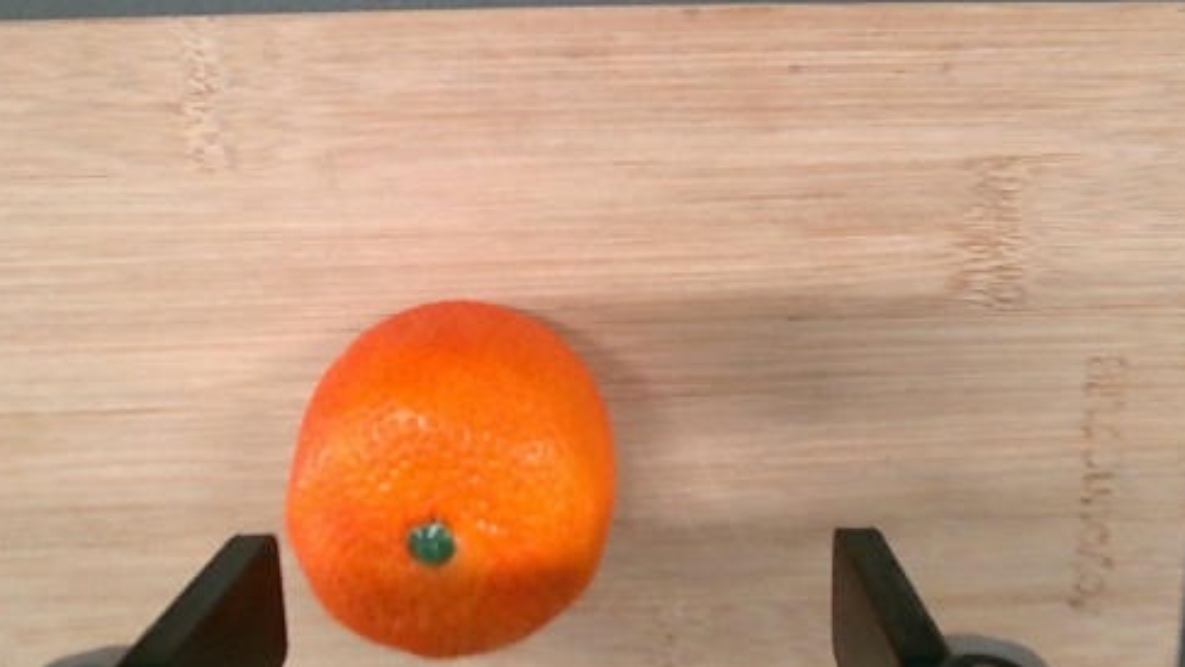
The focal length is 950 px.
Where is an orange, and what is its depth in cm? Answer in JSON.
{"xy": [453, 475], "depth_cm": 17.4}
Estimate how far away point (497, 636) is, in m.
0.180
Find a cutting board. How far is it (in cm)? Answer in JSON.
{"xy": [874, 261], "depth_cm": 22.4}
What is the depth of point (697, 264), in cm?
22.4
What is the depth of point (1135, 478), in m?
0.235
